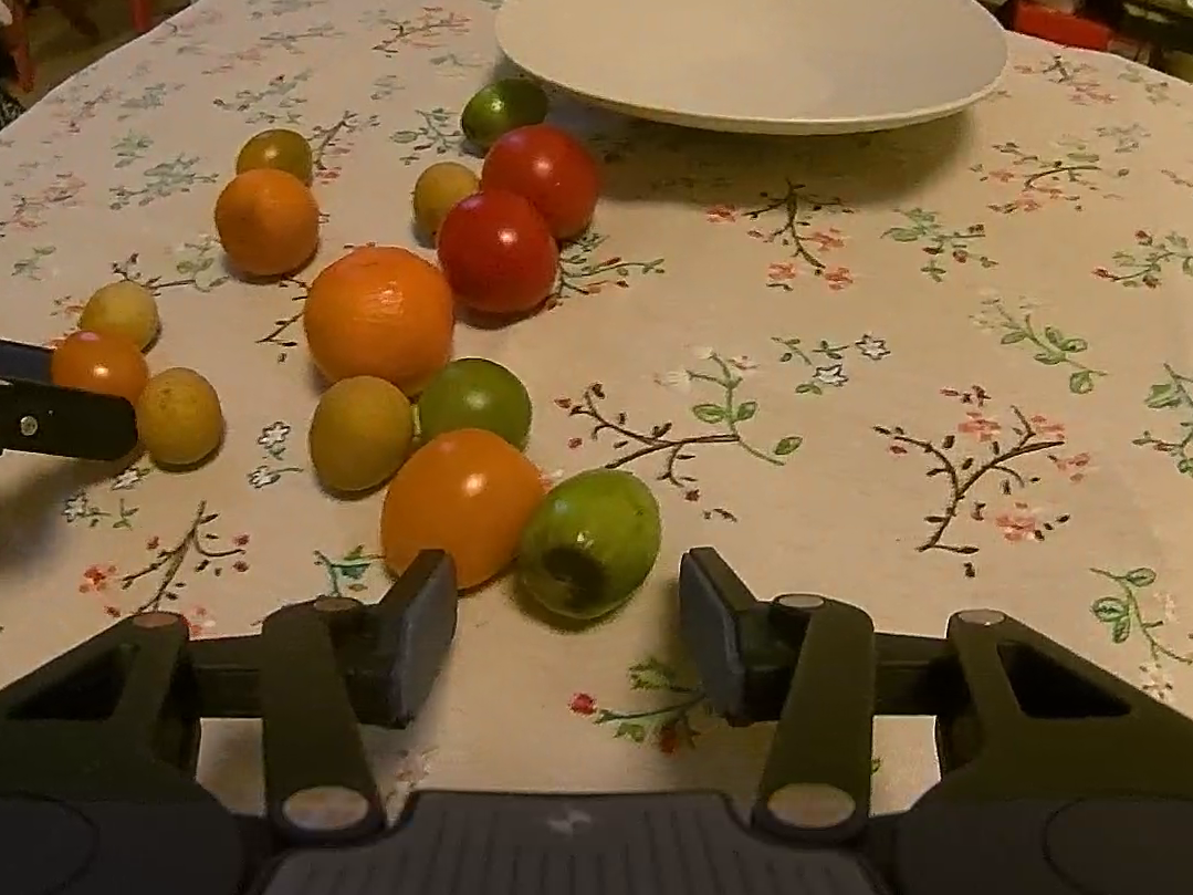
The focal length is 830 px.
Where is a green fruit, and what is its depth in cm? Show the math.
Pixel: (587, 550)
Opposite edges: (544, 608), (638, 479)
Apparent size = sqrt((638 - 544)^2 + (608 - 479)^2) = 160 px
Real size ≈ 3.3 cm
Depth = focal length * real size / apparent size = 830 * 3.3 / 160 = 17.1 cm
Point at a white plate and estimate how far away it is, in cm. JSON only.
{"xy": [735, 35], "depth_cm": 35.7}
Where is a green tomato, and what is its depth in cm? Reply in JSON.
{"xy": [502, 105], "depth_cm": 30.2}
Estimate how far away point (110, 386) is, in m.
0.213
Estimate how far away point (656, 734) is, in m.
0.146
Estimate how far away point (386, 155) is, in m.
0.320
